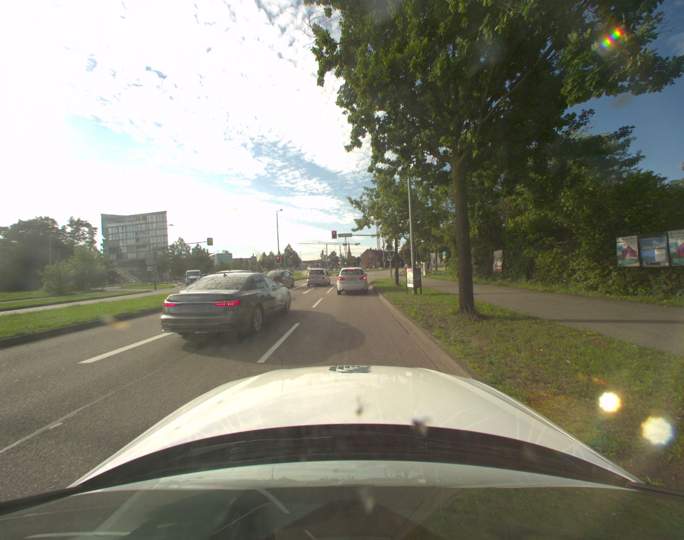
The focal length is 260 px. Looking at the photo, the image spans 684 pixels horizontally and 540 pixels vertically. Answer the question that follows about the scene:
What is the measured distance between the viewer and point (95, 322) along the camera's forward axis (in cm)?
754

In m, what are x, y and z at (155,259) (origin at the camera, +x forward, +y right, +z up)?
(32.59, -24.43, 1.15)

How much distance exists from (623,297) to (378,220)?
31.0 feet

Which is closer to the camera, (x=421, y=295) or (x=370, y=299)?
(x=421, y=295)

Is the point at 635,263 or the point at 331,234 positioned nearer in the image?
the point at 635,263

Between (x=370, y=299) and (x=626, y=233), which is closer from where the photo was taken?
(x=626, y=233)

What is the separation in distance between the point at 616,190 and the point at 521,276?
17.5ft

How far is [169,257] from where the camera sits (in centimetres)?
7466

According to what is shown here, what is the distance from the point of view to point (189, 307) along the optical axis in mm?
5162

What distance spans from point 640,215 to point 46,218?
290 feet

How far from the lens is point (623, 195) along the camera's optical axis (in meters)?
7.88

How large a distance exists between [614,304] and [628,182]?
3.73m

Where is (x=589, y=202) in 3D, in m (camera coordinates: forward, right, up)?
(8.57, 8.12, 2.19)

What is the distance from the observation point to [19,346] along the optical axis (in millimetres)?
5499

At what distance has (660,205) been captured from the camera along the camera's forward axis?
6946 millimetres

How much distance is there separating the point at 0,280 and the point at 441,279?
253 ft

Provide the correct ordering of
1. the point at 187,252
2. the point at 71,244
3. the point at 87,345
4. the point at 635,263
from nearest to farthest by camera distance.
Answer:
the point at 87,345 → the point at 635,263 → the point at 71,244 → the point at 187,252

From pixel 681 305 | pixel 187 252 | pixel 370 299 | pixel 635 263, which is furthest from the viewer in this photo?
pixel 187 252

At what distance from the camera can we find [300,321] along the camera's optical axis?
7.49 metres

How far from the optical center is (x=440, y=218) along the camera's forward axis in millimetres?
13602

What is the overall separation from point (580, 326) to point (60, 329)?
12.1 m

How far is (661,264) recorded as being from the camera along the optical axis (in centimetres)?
655

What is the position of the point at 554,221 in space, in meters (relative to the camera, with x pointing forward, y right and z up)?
(9.33, 7.55, 1.71)
